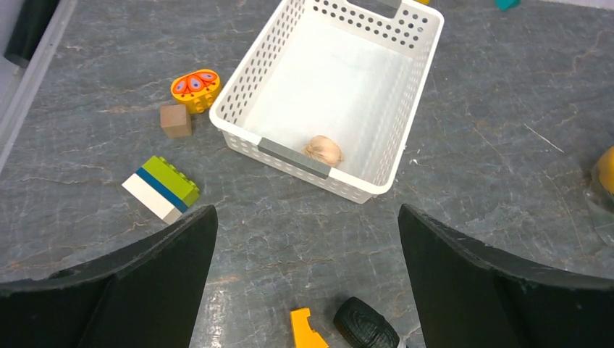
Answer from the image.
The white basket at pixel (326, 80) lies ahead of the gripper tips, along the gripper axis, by 32 centimetres.
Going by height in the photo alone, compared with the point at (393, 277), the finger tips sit higher.
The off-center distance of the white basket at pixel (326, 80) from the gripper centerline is 3 centimetres right.
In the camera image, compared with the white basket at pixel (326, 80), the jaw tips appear lower.
